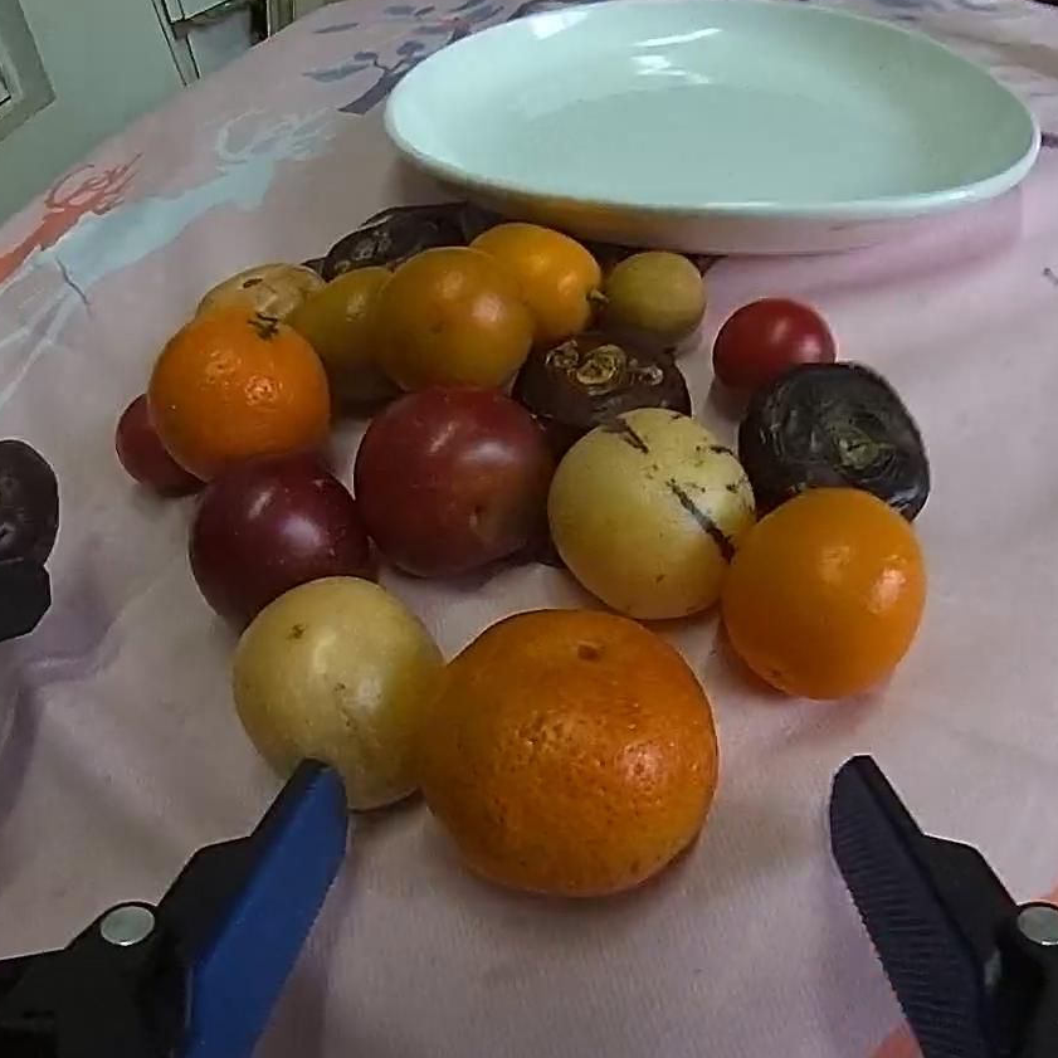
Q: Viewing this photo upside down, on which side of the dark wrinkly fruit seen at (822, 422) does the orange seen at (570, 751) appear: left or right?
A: right
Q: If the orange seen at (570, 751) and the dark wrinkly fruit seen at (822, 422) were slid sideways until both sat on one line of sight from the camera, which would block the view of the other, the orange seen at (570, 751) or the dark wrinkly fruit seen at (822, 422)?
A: the orange
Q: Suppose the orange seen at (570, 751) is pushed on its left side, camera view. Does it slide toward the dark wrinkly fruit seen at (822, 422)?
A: yes
